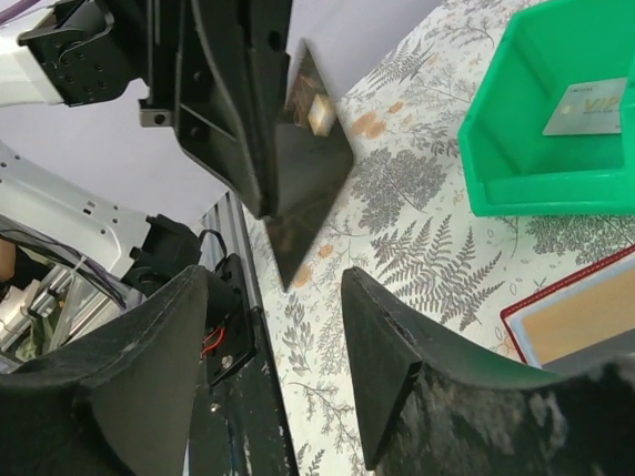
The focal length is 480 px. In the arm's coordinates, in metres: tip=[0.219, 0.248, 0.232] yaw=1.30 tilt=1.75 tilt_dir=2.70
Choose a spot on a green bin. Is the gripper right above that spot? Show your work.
Green bin: pixel (578, 182)
Going straight down, the gripper lands: below the image
Offset right in the image ≈ 0.101 m
Offset up in the image ≈ 0.156 m
Image right, in the arm's axes = (cos(yaw), sin(yaw)) = (cos(1.30), sin(1.30)) = (0.267, 0.964)
Image up, in the arm's axes = (-sin(yaw), cos(yaw)) = (-0.964, 0.267)
Move = offset right × image right + offset up × image up = 0.101 × (0.267, 0.964) + 0.156 × (-0.964, 0.267) = (-0.123, 0.139) m
New position = tip + move = (0.219, 0.248) + (-0.123, 0.139) = (0.096, 0.387) m
Length of the move = √((-0.123)² + 0.139²) = 0.186 m
Lined up (within 0.02 m)? 0.186 ≥ 0.02, so no
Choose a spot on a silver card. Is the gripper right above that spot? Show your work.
Silver card: pixel (587, 110)
Going straight down, the gripper lands: below the image
Offset right in the image ≈ 0.146 m
Offset up in the image ≈ 0.258 m
Image right, in the arm's axes = (cos(yaw), sin(yaw)) = (cos(1.30), sin(1.30)) = (0.267, 0.964)
Image up, in the arm's axes = (-sin(yaw), cos(yaw)) = (-0.964, 0.267)
Move = offset right × image right + offset up × image up = 0.146 × (0.267, 0.964) + 0.258 × (-0.964, 0.267) = (-0.210, 0.210) m
New position = tip + move = (0.219, 0.248) + (-0.210, 0.210) = (0.009, 0.458) m
Length of the move = √((-0.210)² + 0.210²) = 0.297 m
Lined up (within 0.02 m)? 0.297 ≥ 0.02, so no
